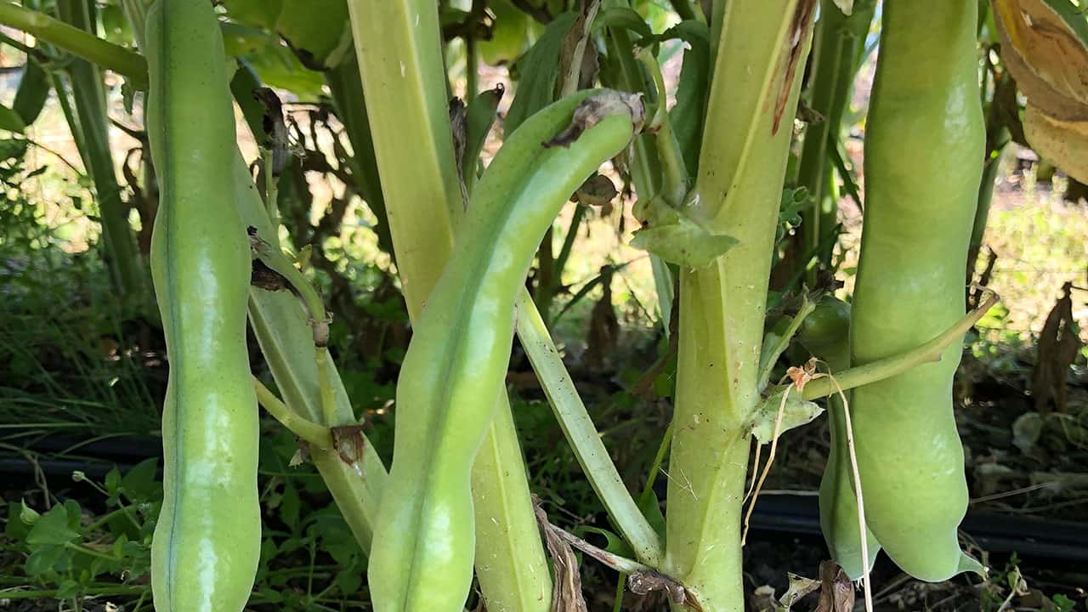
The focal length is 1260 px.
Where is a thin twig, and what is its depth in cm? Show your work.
Position in the image: (898, 359)
Edge pixels: (805, 399), (997, 301)
Size in pixels = sqrt((997 - 805)^2 + (399 - 301)^2) = 216 px
Real size: about 4.3 cm
Depth = focal length * real size / size in pixels = 1260 * 4.3 / 216 = 25.1 cm
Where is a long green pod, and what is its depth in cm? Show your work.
Position in the image: (839, 467)
Edge pixels: (826, 297), (850, 578)
Size in pixels = sqrt((850 - 826)^2 + (578 - 297)^2) = 282 px
Real size: about 6.6 cm
Depth = focal length * real size / size in pixels = 1260 * 6.6 / 282 = 29.5 cm
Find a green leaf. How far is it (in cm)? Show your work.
Position in the image: (539, 72)
Edge pixels: (508, 135), (568, 12)
Size in pixels = sqrt((568 - 508)^2 + (135 - 12)^2) = 137 px
Real size: about 2.8 cm
Depth = focal length * real size / size in pixels = 1260 * 2.8 / 137 = 25.8 cm
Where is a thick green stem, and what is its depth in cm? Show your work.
Position in the image: (583, 433)
Edge pixels: (518, 298), (653, 564)
Size in pixels = sqrt((653 - 518)^2 + (564 - 298)^2) = 298 px
Real size: about 6.3 cm
Depth = focal length * real size / size in pixels = 1260 * 6.3 / 298 = 26.6 cm
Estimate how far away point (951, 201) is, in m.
0.254
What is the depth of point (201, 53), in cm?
24.7
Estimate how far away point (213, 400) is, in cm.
23.8
